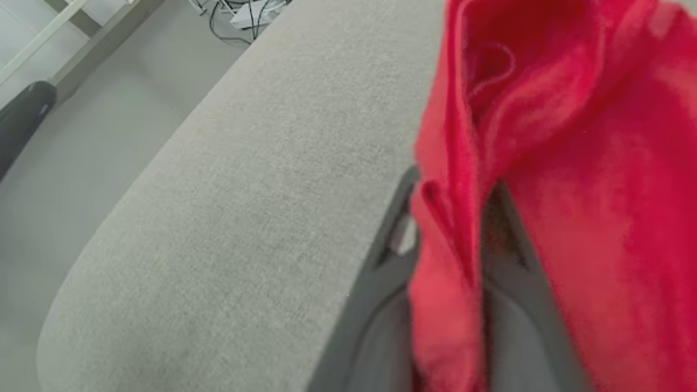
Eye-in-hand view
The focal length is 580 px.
<question>does point (209,336) sit closer to the lens than point (246,166) does
True or false?</question>
<answer>true</answer>
<question>So how far away from us is point (283,95) in this picture, in inches? Round it.</question>
<answer>17</answer>
<question>how far away is point (143,336) from the camera in this shot
(Unit: inches) Round it.</question>
<answer>14</answer>
<question>Let me know the depth of point (295,55). (Unit: inches) Round it.</question>
<answer>19</answer>
